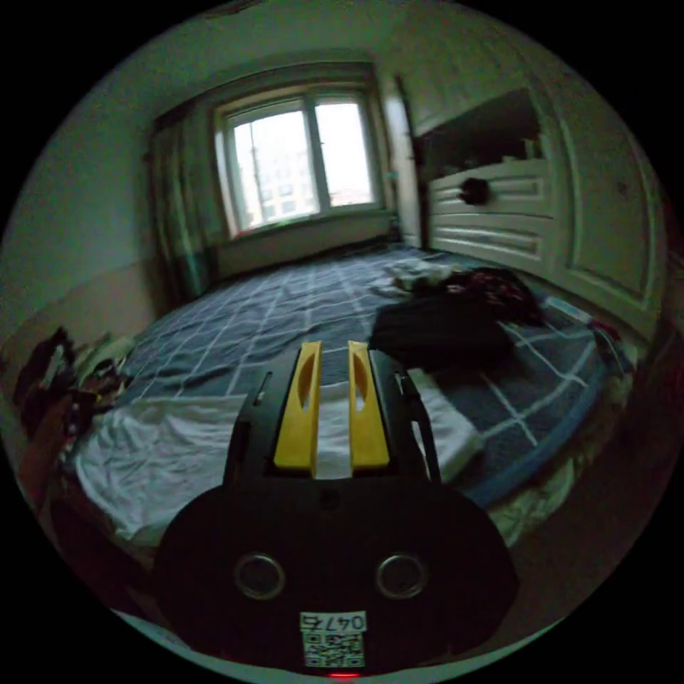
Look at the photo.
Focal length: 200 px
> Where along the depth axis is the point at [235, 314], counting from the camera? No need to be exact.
43 in
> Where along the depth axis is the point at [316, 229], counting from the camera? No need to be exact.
83 in
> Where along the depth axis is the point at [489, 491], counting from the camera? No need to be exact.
9 in
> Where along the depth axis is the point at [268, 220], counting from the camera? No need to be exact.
88 in
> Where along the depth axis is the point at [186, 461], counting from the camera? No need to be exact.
13 in
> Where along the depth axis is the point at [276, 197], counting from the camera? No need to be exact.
82 in
